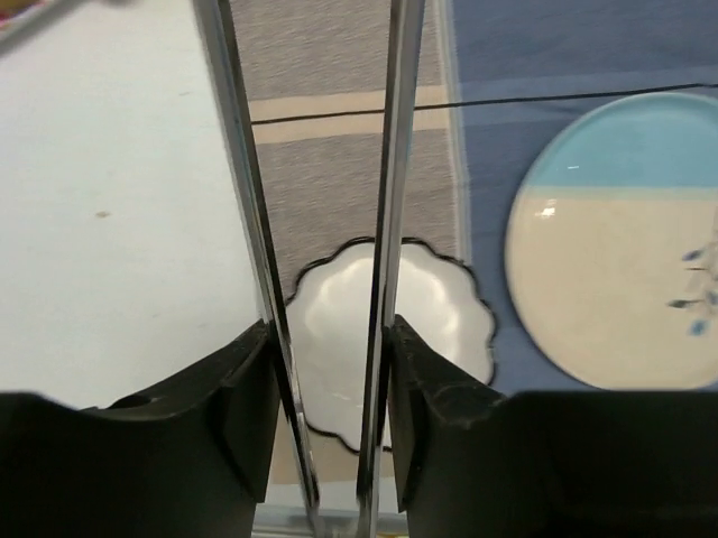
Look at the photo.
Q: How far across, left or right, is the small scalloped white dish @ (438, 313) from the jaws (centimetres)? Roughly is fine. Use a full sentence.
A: With respect to the gripper tips, the lateral displacement of the small scalloped white dish @ (438, 313) is 7 centimetres right.
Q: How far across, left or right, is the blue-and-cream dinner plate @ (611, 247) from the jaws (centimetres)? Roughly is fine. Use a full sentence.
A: With respect to the gripper tips, the lateral displacement of the blue-and-cream dinner plate @ (611, 247) is 19 centimetres right.
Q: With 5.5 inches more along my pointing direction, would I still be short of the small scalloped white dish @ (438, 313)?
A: No.
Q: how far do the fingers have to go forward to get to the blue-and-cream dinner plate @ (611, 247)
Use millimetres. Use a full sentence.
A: Projected onto the approach axis, the distance from the fingertips to the blue-and-cream dinner plate @ (611, 247) comes to 128 millimetres.
